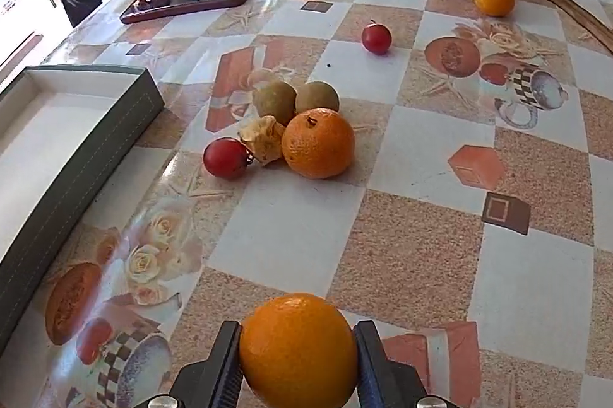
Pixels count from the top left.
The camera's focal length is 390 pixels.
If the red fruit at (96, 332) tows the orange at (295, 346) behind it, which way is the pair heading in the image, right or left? Left.
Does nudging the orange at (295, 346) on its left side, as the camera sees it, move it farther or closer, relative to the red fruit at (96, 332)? Farther.
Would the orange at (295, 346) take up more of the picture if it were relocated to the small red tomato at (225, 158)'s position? No.
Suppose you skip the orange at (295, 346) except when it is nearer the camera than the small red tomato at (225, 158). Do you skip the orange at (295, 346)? No.
